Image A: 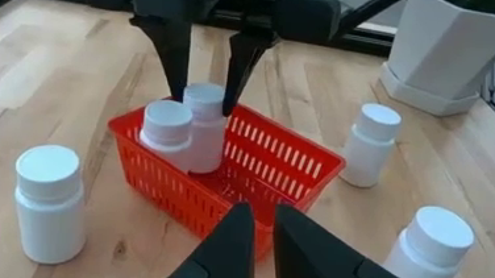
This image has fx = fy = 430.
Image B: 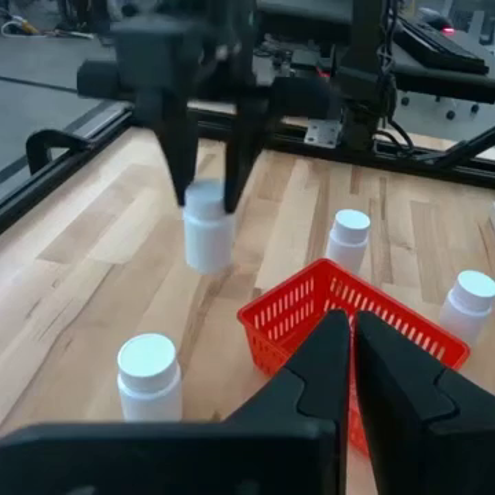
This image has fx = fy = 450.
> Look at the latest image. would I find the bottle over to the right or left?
left
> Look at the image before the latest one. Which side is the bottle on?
left
